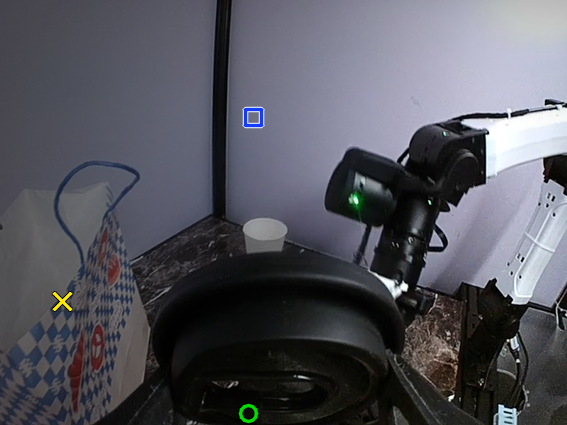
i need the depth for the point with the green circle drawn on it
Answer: 87 mm
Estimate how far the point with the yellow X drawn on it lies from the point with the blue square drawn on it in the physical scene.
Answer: 698 mm
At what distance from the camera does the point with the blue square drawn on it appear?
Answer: 787 mm
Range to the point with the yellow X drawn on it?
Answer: 173 mm
